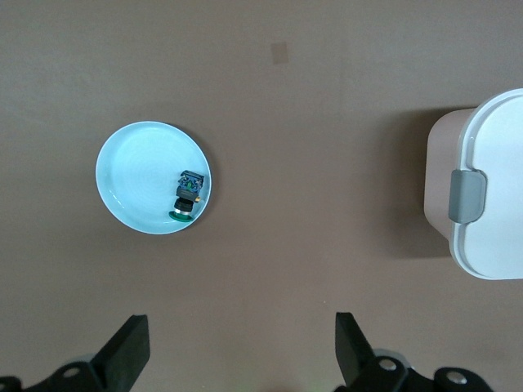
The blue plate at x=142, y=161 less wide than 10 cm? (yes/no) No.
Please report the distance between the lens and the blue plate at x=142, y=161. That's 51.3 cm.
